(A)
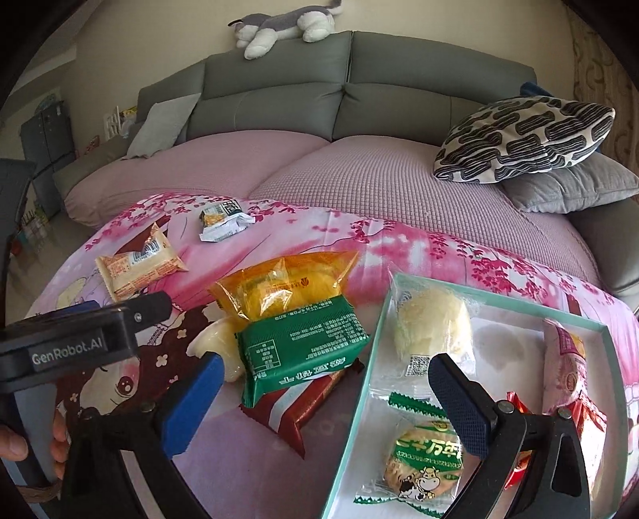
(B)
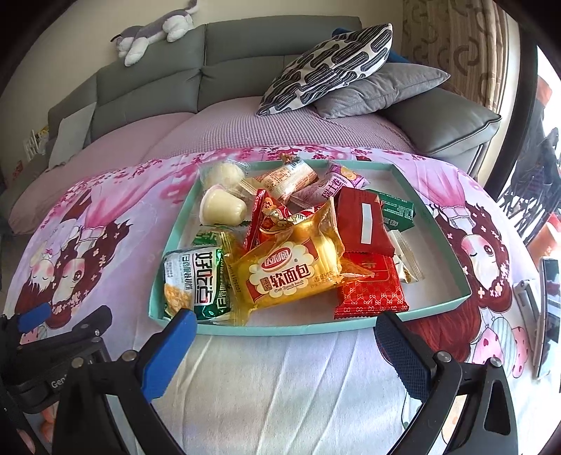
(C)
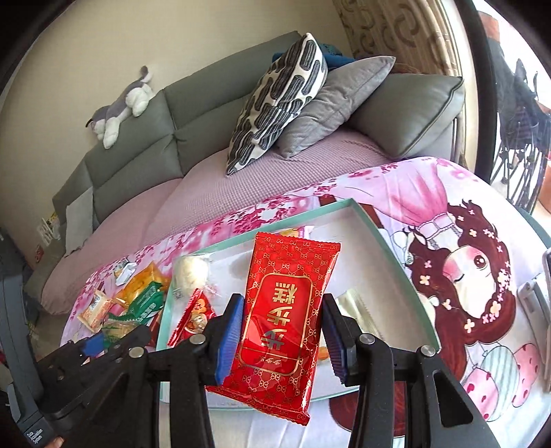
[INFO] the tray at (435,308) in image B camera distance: 14.3 cm.
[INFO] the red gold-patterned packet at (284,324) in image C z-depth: 10.7 cm.
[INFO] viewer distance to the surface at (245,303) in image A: 15.2 cm.
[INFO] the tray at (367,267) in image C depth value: 22.9 cm.
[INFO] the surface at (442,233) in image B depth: 19.2 cm.
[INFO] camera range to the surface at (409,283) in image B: 17.8 cm.
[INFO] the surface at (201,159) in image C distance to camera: 89.7 cm.
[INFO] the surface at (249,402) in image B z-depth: 12.8 cm.
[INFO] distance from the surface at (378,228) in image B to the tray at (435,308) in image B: 8.6 cm.
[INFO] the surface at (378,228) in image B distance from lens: 17.1 cm.
